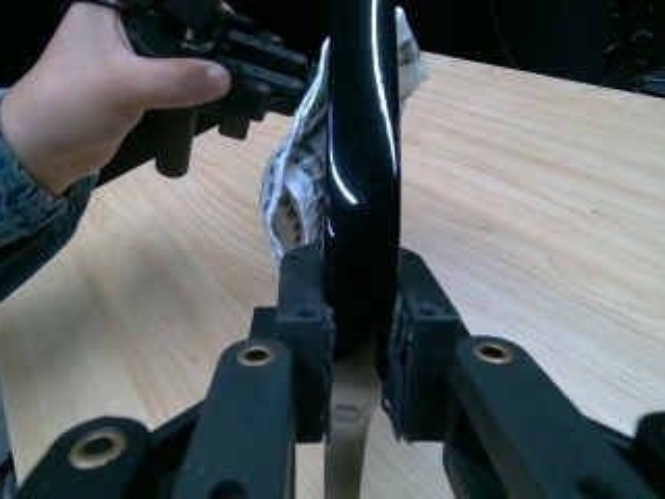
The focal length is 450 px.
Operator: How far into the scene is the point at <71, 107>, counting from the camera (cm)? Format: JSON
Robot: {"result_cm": 22.2}
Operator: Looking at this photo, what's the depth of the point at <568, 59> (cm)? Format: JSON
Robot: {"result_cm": 144.4}
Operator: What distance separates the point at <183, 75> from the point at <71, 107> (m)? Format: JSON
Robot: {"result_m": 0.061}
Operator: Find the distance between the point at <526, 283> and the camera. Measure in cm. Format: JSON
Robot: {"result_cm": 30.7}
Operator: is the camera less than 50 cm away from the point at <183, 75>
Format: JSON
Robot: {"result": true}
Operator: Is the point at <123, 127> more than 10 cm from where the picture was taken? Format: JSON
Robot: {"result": true}
